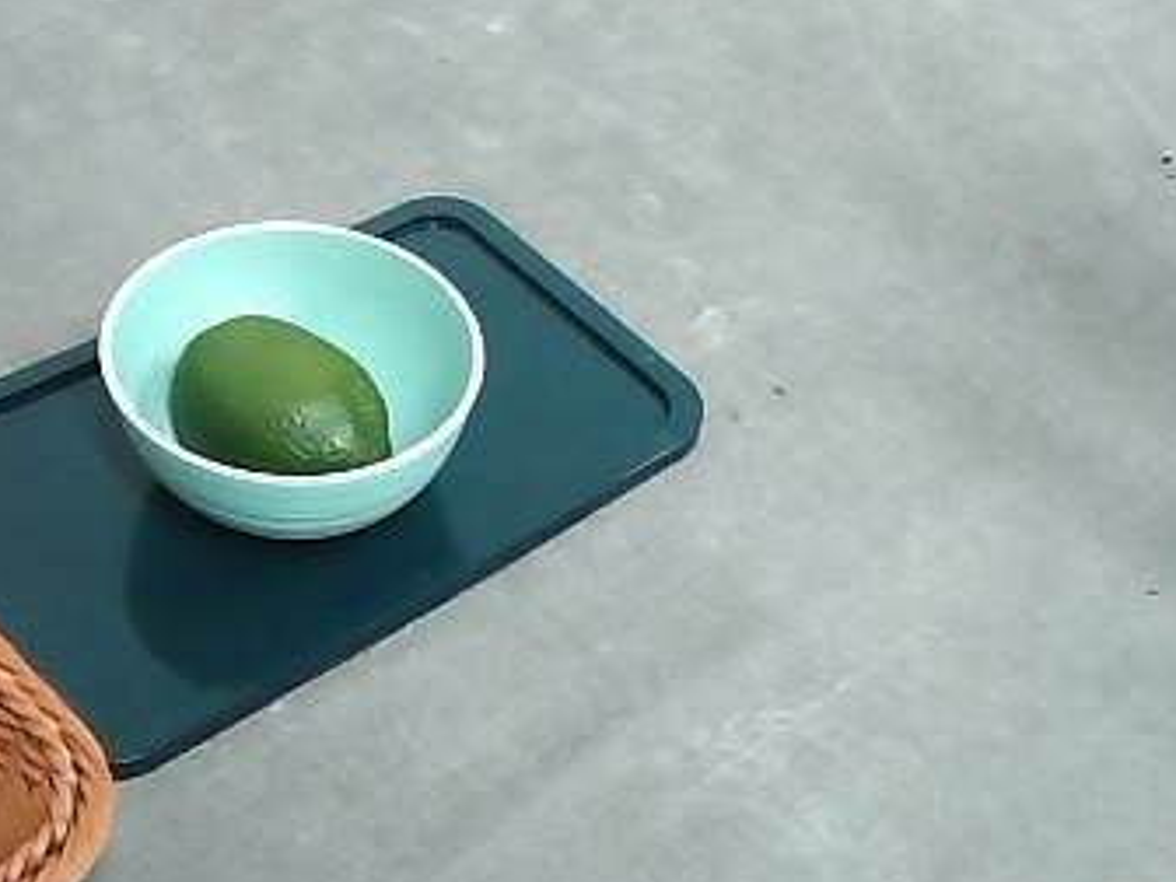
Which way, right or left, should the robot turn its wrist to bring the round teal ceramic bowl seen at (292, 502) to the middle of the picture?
Left.
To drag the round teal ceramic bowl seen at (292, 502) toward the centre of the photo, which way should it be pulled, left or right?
Right.
